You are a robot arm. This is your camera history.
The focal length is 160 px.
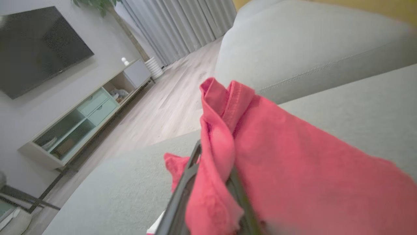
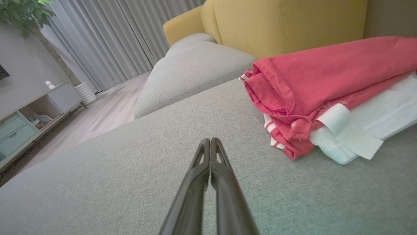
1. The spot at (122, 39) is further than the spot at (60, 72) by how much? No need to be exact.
0.4 metres.
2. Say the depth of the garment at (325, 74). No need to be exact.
0.2 metres.
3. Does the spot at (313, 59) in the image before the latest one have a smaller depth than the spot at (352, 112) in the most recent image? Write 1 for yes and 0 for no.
0
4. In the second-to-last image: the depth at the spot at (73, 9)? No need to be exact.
2.2 metres.
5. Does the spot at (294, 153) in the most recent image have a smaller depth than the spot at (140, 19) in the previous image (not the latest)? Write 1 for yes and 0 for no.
1
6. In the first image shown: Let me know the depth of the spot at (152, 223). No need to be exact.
0.2 metres.
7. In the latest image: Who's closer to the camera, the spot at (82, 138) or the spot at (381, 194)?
The spot at (381, 194).
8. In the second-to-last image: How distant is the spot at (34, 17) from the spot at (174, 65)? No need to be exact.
2.1 metres.
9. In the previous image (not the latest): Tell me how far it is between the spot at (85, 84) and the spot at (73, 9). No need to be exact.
1.2 metres.
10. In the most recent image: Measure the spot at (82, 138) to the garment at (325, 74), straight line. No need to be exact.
2.0 metres.
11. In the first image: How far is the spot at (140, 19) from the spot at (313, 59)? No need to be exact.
3.9 metres.
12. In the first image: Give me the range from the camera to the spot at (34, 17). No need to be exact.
1.7 metres.
